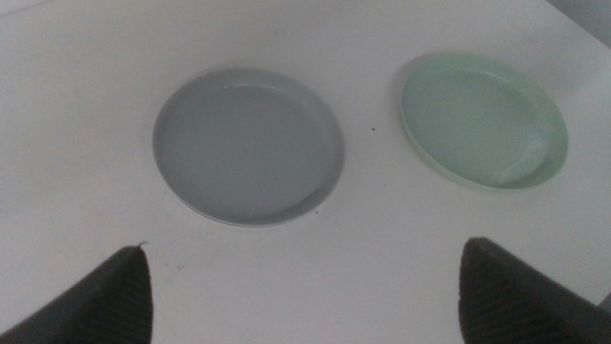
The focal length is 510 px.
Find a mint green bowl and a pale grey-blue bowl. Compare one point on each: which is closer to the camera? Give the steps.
Mint green bowl: at (483, 118), depth ≈ 56.9 cm
Pale grey-blue bowl: at (247, 147), depth ≈ 50.6 cm
Comparison: 50.6 < 56.9
Answer: pale grey-blue bowl
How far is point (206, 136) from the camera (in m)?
0.51
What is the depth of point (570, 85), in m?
0.62
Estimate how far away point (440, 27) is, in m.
0.65
